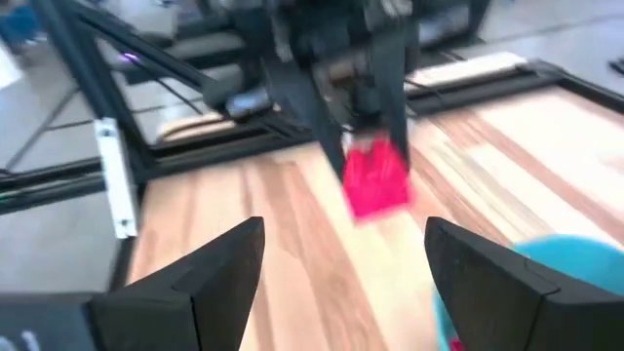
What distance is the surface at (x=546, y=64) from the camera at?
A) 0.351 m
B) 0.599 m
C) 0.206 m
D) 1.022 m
B) 0.599 m
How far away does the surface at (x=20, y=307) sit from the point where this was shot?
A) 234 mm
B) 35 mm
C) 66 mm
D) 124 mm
B) 35 mm
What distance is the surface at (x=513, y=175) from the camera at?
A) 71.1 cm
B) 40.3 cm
B) 40.3 cm
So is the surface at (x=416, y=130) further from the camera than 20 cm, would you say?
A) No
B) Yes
B) Yes
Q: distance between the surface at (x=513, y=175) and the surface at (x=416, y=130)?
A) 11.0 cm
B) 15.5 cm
B) 15.5 cm
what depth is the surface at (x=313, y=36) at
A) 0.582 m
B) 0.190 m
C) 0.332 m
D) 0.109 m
B) 0.190 m
